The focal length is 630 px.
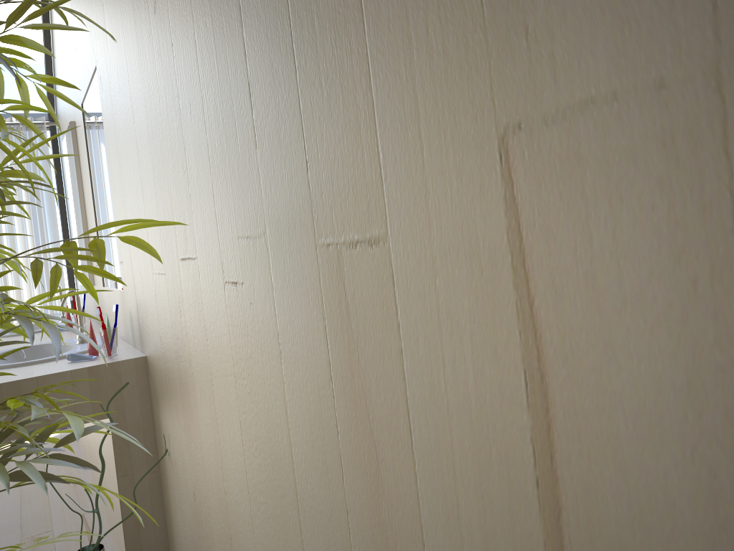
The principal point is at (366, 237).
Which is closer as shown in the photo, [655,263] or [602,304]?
[655,263]

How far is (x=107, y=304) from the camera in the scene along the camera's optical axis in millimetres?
2899

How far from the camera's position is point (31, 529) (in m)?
2.72

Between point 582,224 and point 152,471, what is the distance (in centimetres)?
203

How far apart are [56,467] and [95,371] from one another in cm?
190

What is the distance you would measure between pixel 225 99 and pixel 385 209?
1.78 feet

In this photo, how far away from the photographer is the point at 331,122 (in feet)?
2.46

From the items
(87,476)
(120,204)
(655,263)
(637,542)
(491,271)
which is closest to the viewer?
(655,263)

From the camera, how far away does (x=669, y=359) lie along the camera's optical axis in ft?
1.27

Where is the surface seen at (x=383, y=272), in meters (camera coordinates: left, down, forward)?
(-0.02, 0.04, 0.68)

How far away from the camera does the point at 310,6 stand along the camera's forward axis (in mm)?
764

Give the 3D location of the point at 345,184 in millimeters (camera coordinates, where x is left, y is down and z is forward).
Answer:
(25, -61, 736)

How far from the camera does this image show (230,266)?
1.17 metres

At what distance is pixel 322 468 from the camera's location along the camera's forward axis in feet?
2.91

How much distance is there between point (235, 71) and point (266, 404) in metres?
0.55

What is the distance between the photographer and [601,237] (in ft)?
1.39

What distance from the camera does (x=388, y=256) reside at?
0.67 m

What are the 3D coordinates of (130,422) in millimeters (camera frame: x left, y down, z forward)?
(772, 606, 2073)

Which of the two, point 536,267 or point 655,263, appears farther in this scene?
point 536,267

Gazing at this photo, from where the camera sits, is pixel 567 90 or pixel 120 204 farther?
pixel 120 204

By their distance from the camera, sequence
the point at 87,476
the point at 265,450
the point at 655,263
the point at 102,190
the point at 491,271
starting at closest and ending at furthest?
the point at 655,263 < the point at 491,271 < the point at 265,450 < the point at 102,190 < the point at 87,476

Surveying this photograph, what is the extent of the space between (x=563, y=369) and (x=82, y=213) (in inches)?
130

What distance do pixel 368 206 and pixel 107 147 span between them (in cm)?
196
